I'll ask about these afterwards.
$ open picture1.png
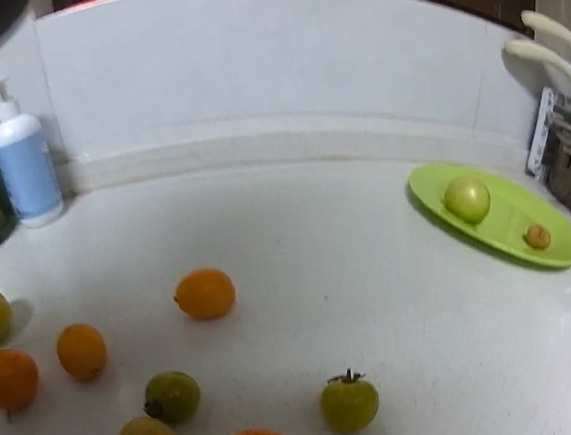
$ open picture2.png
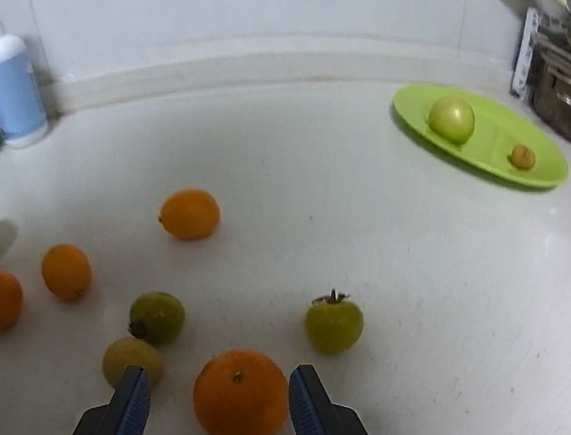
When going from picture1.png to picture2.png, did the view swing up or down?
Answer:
down
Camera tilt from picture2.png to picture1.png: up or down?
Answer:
up
